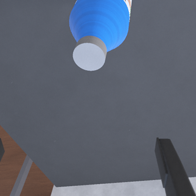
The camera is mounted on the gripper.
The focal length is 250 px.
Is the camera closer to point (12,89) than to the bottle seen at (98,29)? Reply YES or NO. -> NO.
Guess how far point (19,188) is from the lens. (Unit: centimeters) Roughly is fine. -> Point (19,188) sits about 174 centimeters away.
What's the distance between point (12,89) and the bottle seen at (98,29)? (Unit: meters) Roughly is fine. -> They're about 0.38 meters apart.
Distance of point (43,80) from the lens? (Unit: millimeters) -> About 536 millimeters from the camera.
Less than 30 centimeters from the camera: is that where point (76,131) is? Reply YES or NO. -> NO.
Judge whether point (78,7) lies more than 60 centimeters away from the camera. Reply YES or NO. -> NO.
